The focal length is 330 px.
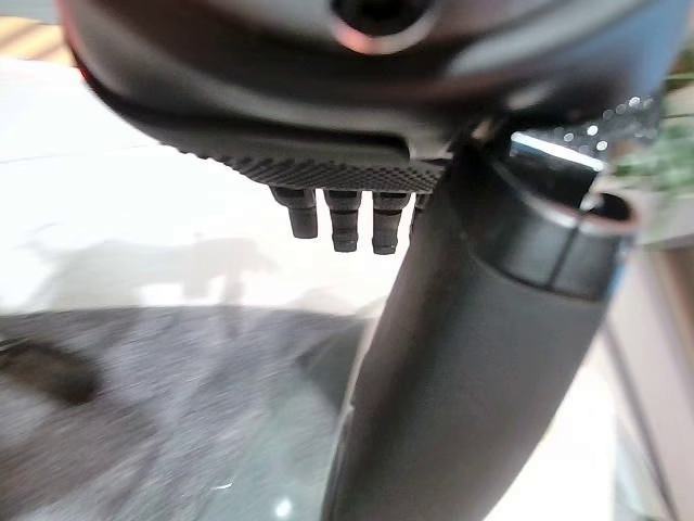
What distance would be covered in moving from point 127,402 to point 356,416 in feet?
1.868

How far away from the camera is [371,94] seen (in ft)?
0.162

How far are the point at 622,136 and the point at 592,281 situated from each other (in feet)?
0.073

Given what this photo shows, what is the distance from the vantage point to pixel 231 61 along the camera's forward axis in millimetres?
47

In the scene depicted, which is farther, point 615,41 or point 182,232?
point 182,232

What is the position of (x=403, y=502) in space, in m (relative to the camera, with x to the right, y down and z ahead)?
(0.008, 0.043, 0.062)

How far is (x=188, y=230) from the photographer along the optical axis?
574 mm

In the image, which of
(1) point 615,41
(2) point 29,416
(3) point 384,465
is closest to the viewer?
(1) point 615,41

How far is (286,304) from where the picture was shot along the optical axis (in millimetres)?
655

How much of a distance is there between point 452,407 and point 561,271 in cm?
2.8

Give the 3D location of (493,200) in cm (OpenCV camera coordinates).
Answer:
(2.0, -1.1, 4.9)

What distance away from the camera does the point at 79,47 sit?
47mm

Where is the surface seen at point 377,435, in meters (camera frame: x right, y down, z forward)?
(0.003, 0.031, 0.063)

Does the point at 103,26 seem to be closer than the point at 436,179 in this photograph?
Yes

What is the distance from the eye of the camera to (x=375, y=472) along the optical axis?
64mm

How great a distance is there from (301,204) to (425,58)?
82mm

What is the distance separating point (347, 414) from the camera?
0.073 m

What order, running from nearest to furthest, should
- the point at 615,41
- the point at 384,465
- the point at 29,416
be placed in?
the point at 615,41, the point at 384,465, the point at 29,416

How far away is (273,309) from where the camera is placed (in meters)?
0.635

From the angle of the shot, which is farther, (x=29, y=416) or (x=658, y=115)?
(x=29, y=416)

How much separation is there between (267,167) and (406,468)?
0.067 metres

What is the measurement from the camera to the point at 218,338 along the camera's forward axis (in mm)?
572

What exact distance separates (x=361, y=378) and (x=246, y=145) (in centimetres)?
5.1
